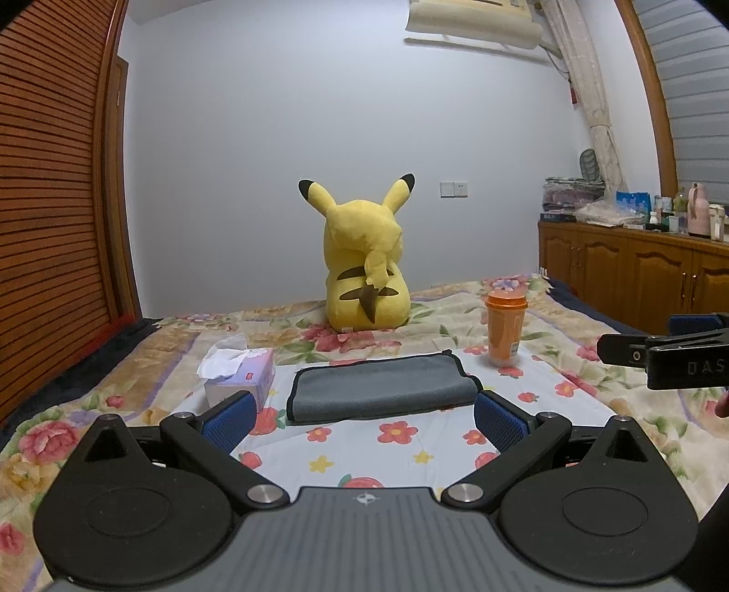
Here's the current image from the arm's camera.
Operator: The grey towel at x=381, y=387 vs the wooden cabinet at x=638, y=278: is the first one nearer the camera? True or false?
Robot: True
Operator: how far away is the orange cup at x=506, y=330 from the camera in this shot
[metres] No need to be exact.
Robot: Depth: 0.59 metres.
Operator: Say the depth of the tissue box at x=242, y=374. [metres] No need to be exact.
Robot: Looks like 0.51 metres.
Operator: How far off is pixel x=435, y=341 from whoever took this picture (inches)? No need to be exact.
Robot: Maybe 32 inches.
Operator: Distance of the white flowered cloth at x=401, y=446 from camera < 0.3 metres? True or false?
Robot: False
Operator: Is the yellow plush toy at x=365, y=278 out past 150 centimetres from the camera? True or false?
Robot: False
